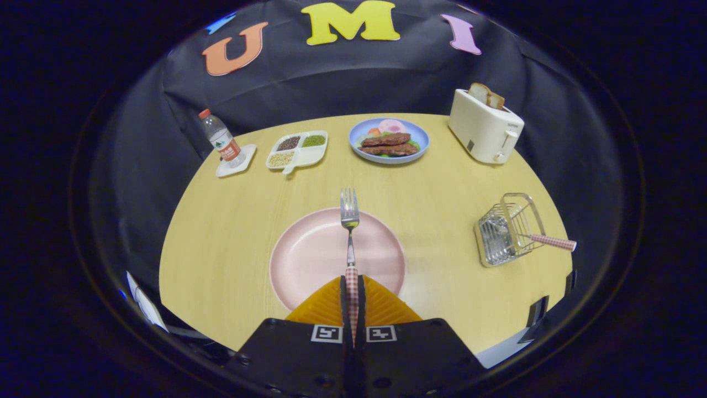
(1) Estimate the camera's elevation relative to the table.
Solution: 28.3 centimeters
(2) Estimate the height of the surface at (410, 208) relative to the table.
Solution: 0.0 centimeters
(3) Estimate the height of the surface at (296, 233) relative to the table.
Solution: 1.8 centimeters
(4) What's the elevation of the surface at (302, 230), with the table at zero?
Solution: 1.6 centimeters
